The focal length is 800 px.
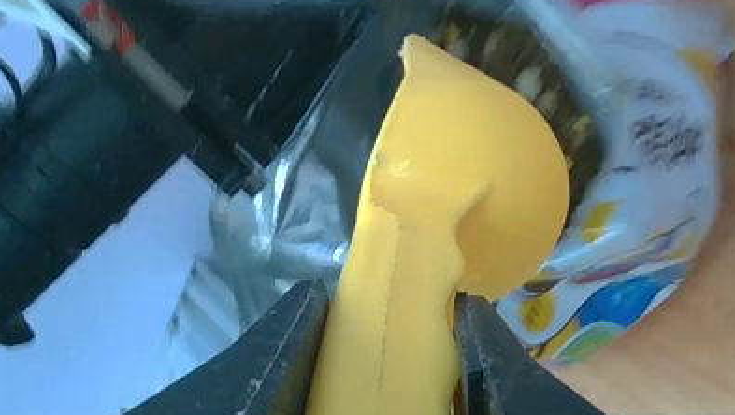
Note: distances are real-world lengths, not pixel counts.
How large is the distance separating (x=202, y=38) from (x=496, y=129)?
5.94 inches

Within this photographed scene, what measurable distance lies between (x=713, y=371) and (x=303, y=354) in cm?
41.5

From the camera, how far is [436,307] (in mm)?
132

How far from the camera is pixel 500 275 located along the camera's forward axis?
178 mm

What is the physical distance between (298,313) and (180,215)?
2.584 ft

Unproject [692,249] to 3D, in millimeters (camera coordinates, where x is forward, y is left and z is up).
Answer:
(431, -180, -23)

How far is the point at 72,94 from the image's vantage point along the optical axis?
0.29 meters

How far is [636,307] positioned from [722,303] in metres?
0.06

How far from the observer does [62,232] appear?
29.8 centimetres

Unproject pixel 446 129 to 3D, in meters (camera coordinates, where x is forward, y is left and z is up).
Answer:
(0.182, -0.018, 0.018)

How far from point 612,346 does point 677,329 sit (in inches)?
1.85

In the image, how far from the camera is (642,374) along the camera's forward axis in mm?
495

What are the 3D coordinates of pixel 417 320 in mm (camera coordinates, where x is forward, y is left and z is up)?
(127, -8, -18)

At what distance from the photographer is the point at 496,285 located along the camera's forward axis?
0.18m

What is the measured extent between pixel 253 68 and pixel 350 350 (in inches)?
8.31

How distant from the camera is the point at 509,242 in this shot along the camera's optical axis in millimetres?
178

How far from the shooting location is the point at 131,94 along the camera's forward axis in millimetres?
283

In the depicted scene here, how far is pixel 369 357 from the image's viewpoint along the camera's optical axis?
0.12m
